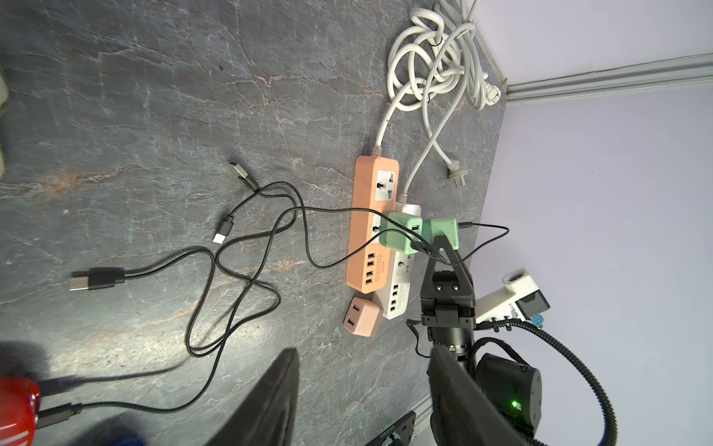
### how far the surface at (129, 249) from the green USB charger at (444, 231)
30.0 cm

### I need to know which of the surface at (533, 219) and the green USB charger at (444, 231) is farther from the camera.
the surface at (533, 219)

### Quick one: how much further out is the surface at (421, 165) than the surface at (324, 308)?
10.0 cm

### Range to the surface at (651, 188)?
49.2 cm

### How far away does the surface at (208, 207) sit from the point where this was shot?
20.4 cm

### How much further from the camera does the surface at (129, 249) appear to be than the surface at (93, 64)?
2.5 cm

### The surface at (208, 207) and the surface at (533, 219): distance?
68.3 cm

